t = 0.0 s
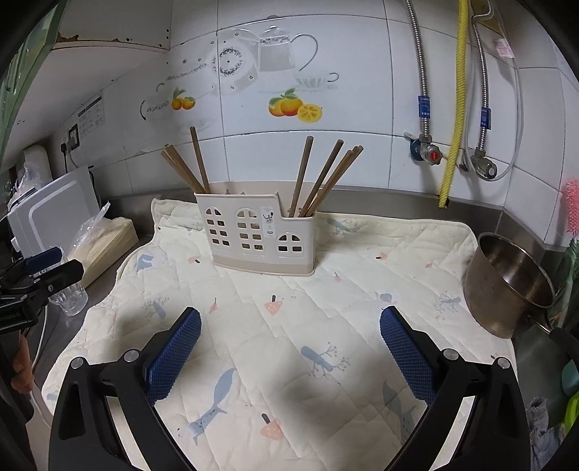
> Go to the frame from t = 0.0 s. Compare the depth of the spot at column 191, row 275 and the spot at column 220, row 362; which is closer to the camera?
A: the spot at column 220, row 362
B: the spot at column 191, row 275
A: the spot at column 220, row 362
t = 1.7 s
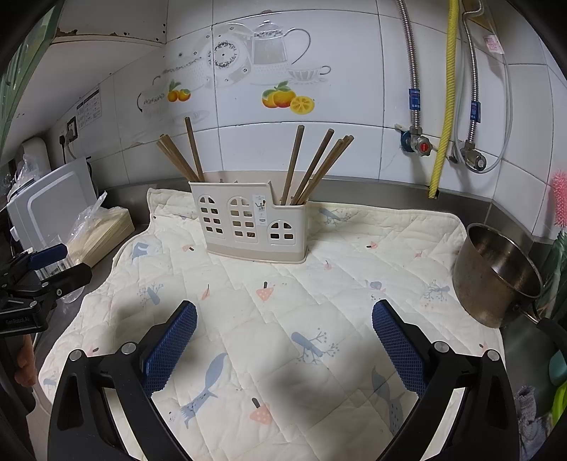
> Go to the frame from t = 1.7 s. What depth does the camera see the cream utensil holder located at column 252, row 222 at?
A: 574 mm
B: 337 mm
B: 337 mm
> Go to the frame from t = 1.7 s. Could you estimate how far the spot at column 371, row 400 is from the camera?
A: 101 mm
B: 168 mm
B: 168 mm
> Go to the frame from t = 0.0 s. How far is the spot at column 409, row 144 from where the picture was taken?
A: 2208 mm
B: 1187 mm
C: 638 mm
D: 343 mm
D: 343 mm
